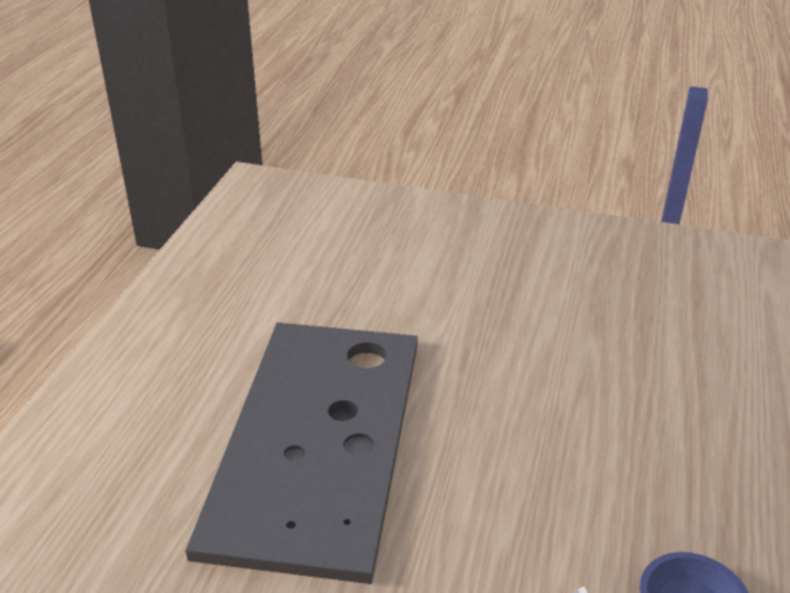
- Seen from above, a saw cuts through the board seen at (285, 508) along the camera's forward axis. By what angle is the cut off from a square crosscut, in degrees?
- ~82°
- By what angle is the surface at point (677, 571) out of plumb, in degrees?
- ~38°
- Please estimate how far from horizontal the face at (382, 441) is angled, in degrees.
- ~0°
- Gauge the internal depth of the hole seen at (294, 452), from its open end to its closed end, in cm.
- ~0.3 centimetres
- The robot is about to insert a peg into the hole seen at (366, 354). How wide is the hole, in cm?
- ~2.9 centimetres
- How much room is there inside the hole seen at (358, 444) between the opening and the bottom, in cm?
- ~0.4 centimetres
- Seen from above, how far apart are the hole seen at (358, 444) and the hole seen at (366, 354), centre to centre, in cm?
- ~9.1 centimetres
